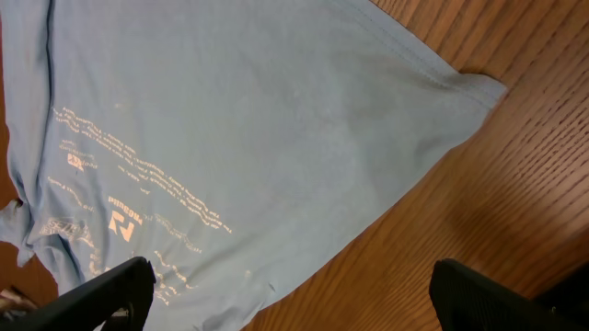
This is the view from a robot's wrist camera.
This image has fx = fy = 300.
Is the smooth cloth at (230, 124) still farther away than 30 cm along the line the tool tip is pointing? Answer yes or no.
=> No.
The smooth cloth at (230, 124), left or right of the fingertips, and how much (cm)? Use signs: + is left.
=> 5.7
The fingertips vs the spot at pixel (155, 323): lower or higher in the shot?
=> Higher.
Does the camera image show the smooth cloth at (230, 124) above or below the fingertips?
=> Above.
